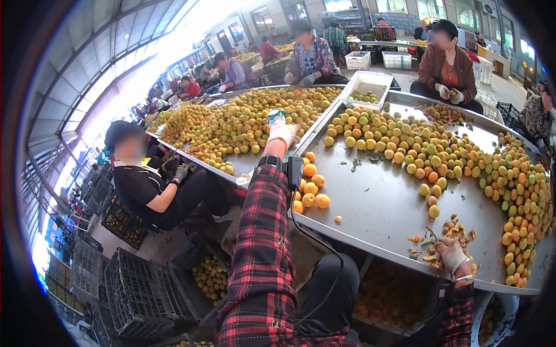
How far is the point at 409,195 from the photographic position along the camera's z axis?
591 mm

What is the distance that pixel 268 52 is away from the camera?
151.38 inches

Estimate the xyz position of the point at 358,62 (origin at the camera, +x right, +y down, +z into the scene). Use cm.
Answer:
(132.6, -235.3, 292.6)

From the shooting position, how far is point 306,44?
1.368 meters

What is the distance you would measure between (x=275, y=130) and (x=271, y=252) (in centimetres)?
30.6

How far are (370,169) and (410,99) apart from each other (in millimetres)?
782

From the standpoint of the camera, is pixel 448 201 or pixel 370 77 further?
pixel 370 77

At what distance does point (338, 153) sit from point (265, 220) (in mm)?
655

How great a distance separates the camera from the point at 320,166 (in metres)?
0.815

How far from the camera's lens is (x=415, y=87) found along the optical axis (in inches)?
40.56

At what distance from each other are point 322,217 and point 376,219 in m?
0.200

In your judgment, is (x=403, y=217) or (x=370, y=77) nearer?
(x=403, y=217)

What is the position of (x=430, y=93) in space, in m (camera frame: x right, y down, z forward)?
(1.042, -0.645, 0.953)

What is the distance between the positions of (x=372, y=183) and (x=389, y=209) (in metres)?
0.140

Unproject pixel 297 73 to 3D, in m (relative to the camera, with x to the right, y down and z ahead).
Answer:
(0.036, -1.127, 1.697)

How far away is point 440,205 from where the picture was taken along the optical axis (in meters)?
0.508

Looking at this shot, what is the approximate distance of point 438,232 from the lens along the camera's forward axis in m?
0.447

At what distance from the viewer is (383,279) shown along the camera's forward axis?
639 mm

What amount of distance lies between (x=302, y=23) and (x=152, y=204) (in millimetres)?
1726

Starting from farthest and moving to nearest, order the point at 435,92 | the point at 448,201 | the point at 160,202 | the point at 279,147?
the point at 435,92 → the point at 160,202 → the point at 448,201 → the point at 279,147

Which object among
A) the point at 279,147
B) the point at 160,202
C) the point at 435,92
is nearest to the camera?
the point at 279,147

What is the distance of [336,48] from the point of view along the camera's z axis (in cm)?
306.4
